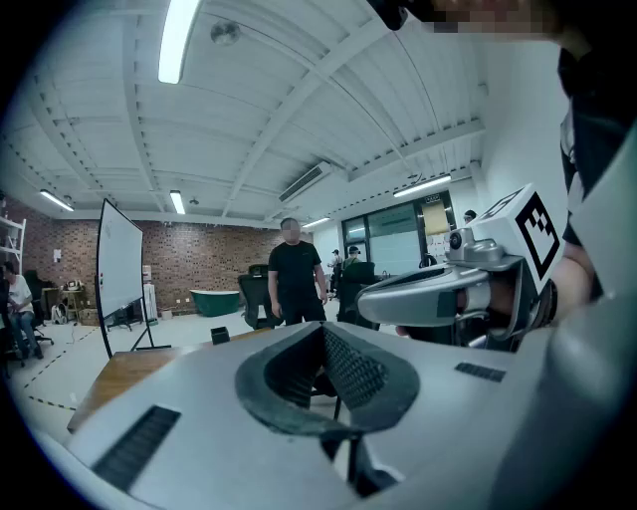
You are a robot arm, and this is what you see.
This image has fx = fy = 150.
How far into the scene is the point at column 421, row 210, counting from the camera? The depth of the point at column 421, row 210 is 3.68 m.
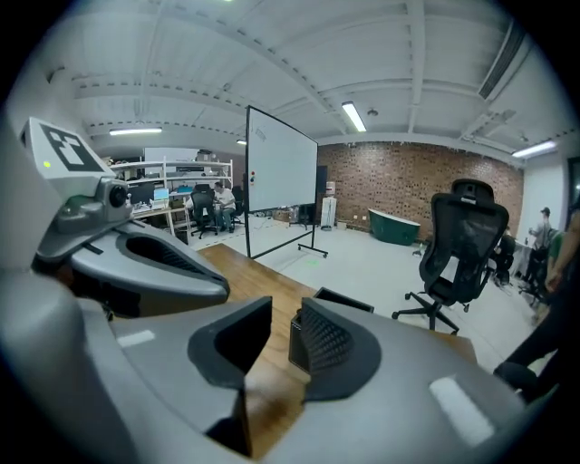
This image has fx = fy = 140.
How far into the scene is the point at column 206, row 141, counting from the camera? The depth of the point at column 206, row 141 is 3.49 m.
